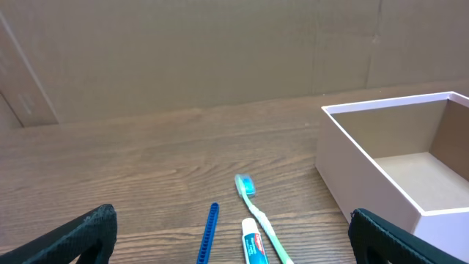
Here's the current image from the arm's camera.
Which way is the toothbrush at <258, 214> from the gripper, left or right? Reply in plain English. Answer: Confirmed: right.
Please estimate how far the toothbrush at <258, 214> lies ahead of the gripper tips along its pointing axis. Reply in plain English. Answer: 5.7 inches along the approach axis.
